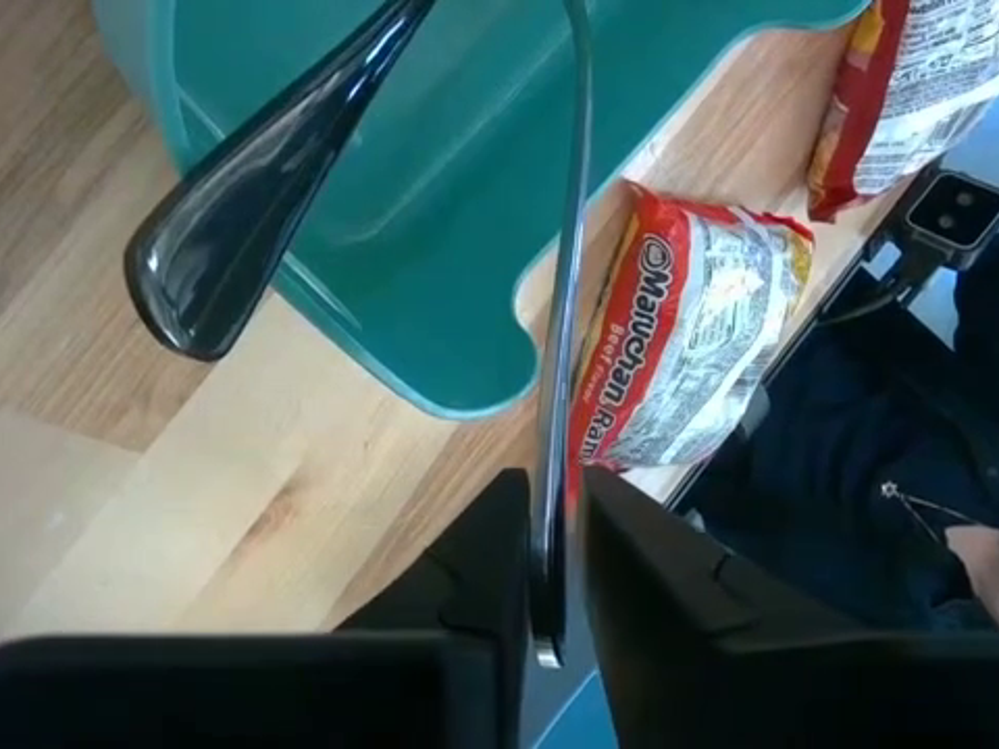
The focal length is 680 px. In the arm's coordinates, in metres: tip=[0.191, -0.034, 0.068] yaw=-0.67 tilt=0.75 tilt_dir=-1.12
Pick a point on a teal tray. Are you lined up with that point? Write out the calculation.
Teal tray: at (371, 271)
Spot straight below the gripper: (430, 390)
Error right in the picture ≈ 0.013 m (as if seen from straight overhead; perspective puts the point's pixel left of the landing spot)
Error up in the picture ≈ 0.004 m
Picture right, in the arm's axes = (cos(yaw), sin(yaw)) = (cos(-0.67), sin(-0.67)) = (0.784, -0.621)
Picture up, in the arm's axes = (-sin(yaw), cos(yaw)) = (0.621, 0.784)
Move = error right × picture right + error up × picture up = 0.013 × (0.784, -0.621) + 0.004 × (0.621, 0.784) = (0.013, -0.005) m
Target = tip + move = (0.191, -0.034) + (0.013, -0.005) = (0.204, -0.039) m
Length of the move = √(0.013² + (-0.005)²) = 0.014 m
Lined up (within 0.02 m)? 0.014 < 0.02, so yes
